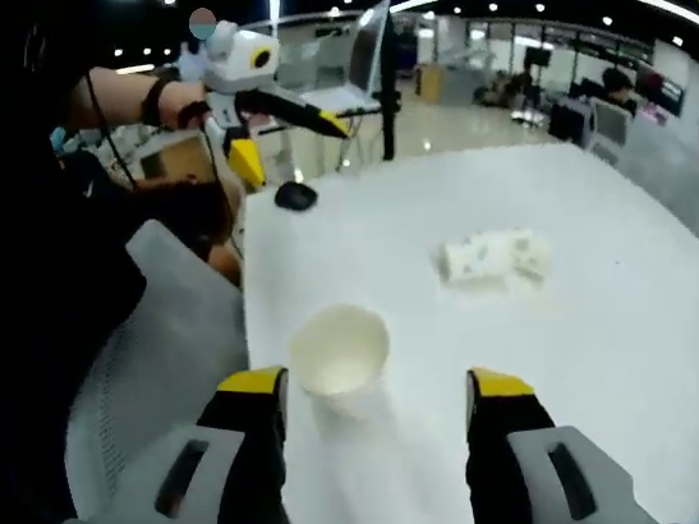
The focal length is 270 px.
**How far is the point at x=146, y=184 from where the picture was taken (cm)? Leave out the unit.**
84.2

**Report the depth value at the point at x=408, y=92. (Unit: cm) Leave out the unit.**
466.9

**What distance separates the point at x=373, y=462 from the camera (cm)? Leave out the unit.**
19.4

